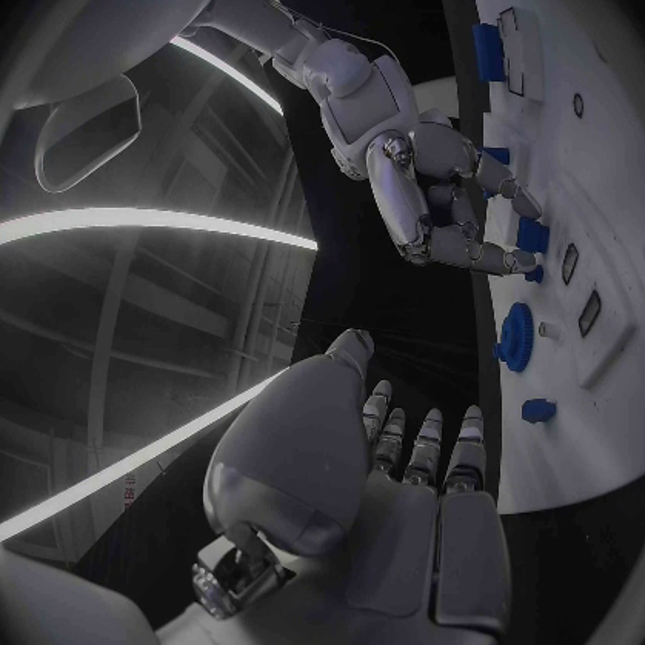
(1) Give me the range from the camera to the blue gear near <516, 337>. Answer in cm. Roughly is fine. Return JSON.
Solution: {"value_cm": 15}
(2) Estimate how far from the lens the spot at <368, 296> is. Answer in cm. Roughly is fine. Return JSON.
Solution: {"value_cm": 127}
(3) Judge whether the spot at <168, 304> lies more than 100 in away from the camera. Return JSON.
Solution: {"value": false}
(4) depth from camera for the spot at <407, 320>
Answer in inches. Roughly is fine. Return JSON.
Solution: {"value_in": 42}
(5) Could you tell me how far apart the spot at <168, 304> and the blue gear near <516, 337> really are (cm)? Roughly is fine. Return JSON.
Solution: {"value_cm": 214}
